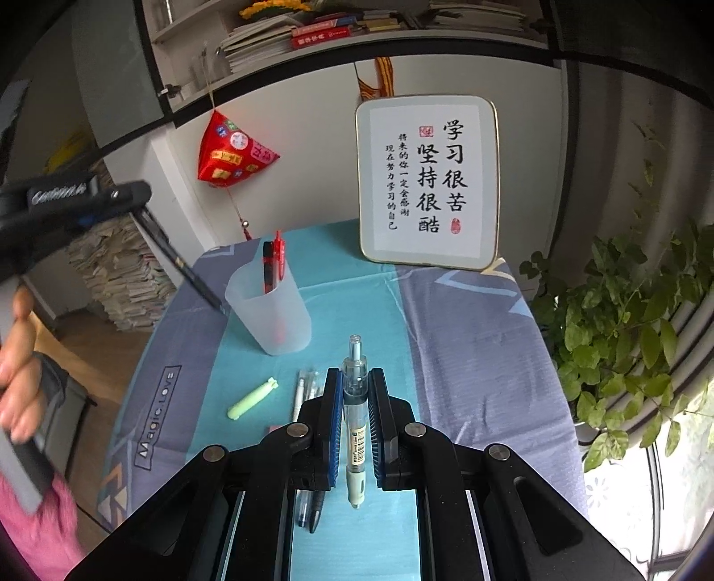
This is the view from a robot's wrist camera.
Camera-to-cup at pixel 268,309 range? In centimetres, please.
The distance from the camera to the cup at pixel 268,309 is 25.8 cm.

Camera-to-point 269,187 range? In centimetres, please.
The distance from the camera to point 269,187 is 65.3 cm.

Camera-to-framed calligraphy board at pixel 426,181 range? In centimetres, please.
The distance from the camera to the framed calligraphy board at pixel 426,181 is 32.3 cm.

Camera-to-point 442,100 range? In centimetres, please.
The distance from the camera to point 442,100 is 27.0 cm.

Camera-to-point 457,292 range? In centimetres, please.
The distance from the camera to point 457,292 is 32.5 cm.

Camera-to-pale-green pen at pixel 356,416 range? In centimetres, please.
The distance from the camera to the pale-green pen at pixel 356,416 is 11.7 cm.

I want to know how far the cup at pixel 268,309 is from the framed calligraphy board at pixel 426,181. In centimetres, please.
The segment joining the cup at pixel 268,309 and the framed calligraphy board at pixel 426,181 has a length of 25.0 cm.

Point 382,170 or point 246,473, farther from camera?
Of point 382,170 and point 246,473, the more remote from the camera is point 382,170.

